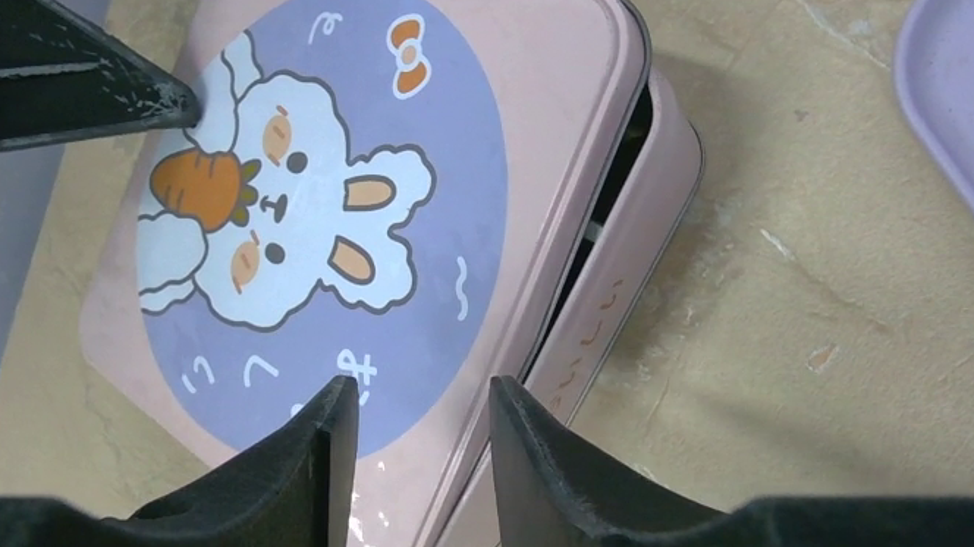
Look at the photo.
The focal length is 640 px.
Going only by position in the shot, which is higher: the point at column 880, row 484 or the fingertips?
In the shot, the fingertips appear higher than the point at column 880, row 484.
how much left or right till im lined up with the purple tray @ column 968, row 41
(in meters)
0.143 meters right, roughly.
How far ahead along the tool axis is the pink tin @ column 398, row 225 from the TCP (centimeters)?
I'd say 5.8 centimeters.
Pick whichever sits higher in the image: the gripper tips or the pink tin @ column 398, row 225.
The pink tin @ column 398, row 225 is higher in the image.
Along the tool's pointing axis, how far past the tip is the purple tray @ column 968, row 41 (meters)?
Something like 0.079 meters.
